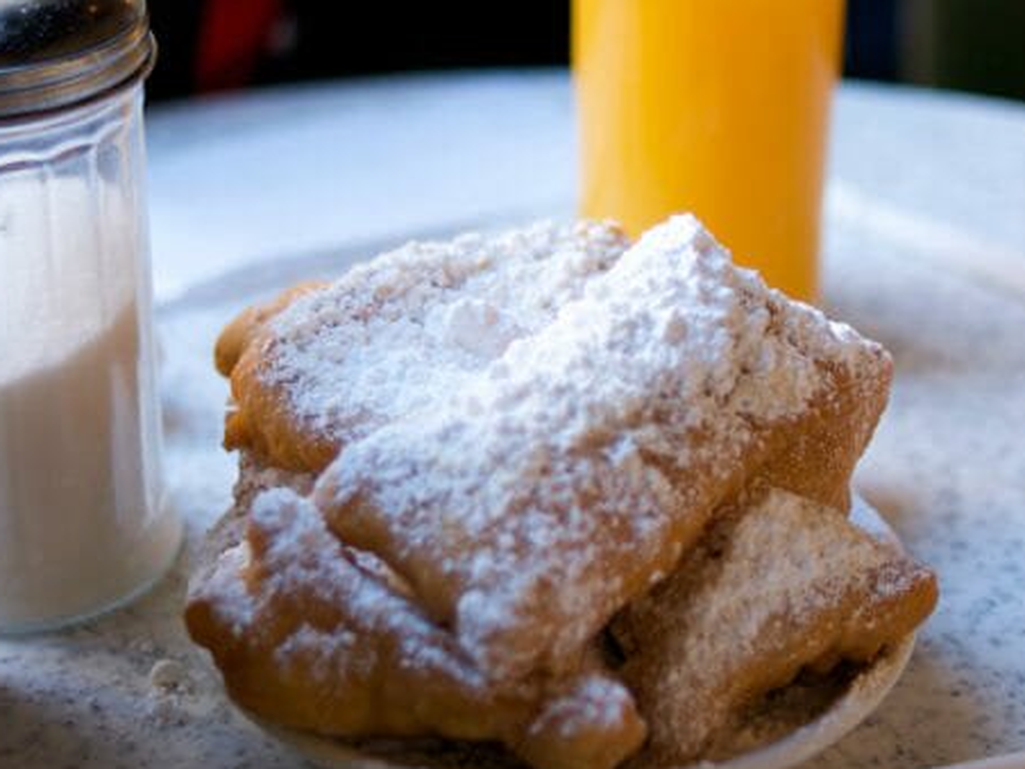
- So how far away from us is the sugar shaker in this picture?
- Estimated at 69.6 centimeters.
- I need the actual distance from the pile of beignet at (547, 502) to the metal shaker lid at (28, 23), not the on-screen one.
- About 15.1 centimeters apart.
